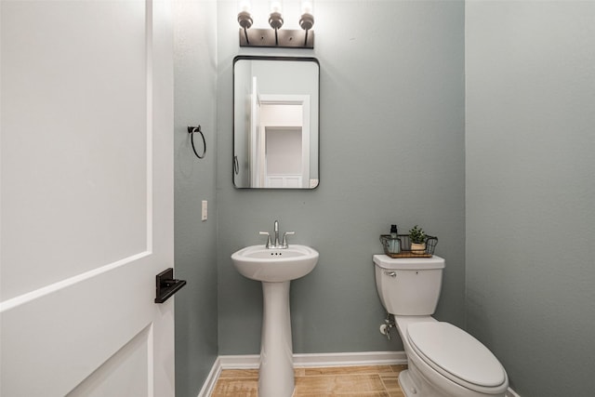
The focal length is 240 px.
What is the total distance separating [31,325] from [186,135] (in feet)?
3.10

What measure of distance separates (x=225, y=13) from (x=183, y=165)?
116 cm

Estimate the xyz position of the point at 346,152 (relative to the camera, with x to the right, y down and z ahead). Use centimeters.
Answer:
(33, -31, 163)

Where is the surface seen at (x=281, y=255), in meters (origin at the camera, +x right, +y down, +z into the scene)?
(-0.10, 0.34, 1.47)

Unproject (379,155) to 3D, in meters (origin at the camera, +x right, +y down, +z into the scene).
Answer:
(0.55, -0.29, 1.64)

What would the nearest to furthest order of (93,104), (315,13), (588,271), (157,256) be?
1. (93,104)
2. (157,256)
3. (588,271)
4. (315,13)

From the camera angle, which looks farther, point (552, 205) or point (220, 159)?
point (220, 159)

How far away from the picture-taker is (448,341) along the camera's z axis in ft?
3.71

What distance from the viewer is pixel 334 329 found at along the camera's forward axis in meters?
1.62

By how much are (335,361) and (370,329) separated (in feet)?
1.02

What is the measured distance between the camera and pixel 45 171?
344 mm

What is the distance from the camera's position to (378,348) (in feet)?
5.31

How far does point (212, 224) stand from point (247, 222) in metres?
0.22

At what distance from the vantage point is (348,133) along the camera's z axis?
1.64m

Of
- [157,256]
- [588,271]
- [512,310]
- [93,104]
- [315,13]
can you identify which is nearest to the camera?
[93,104]

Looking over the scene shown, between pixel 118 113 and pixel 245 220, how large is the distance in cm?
117

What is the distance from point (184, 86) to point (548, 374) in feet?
6.90

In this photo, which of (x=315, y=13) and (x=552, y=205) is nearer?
(x=552, y=205)

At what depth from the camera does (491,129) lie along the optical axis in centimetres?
146

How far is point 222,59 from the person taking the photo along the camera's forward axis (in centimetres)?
159

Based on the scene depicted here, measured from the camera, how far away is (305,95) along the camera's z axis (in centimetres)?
160

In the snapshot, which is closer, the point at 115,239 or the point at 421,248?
the point at 115,239

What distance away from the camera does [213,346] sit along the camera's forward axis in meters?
1.47
